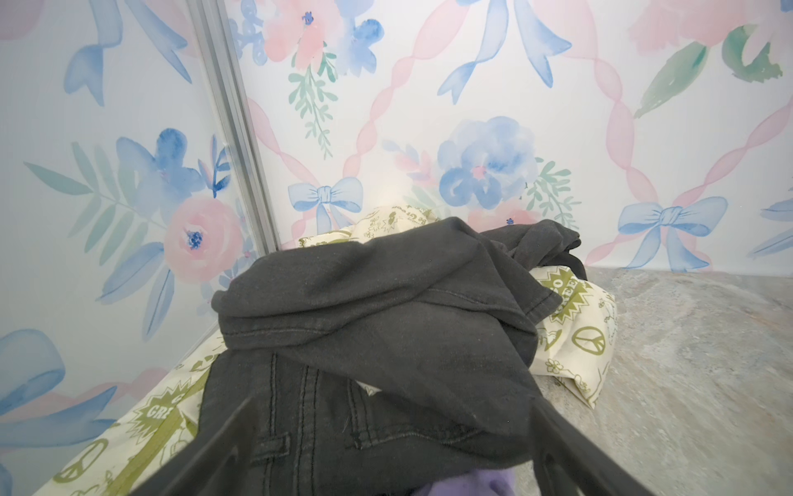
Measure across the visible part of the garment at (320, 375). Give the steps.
Real size ~ 26.7 cm
Edges: (204, 398), (535, 333)
Apparent size = sqrt((535 - 204)**2 + (398 - 333)**2) = 337 px
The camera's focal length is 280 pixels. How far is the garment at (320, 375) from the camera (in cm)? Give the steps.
Depth = focal length * real size / apparent size = 280 * 26.7 / 337 = 22.2 cm
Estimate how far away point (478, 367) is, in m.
0.203
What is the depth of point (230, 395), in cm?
19.6
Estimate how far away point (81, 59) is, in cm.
26.2
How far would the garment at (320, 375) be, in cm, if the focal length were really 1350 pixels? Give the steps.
Depth = focal length * real size / apparent size = 1350 * 26.7 / 337 = 107.0 cm
